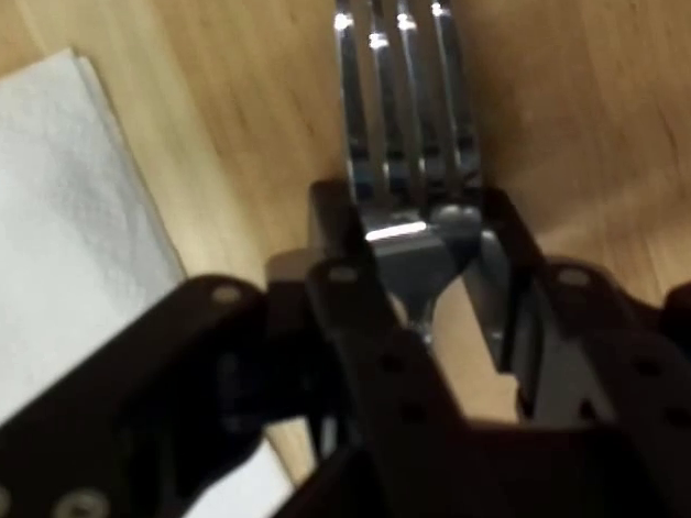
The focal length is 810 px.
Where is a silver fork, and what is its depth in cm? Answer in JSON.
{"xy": [414, 189], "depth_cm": 16.0}
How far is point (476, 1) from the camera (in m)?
0.16
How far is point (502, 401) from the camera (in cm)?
18.7
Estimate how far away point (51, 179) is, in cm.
17.7
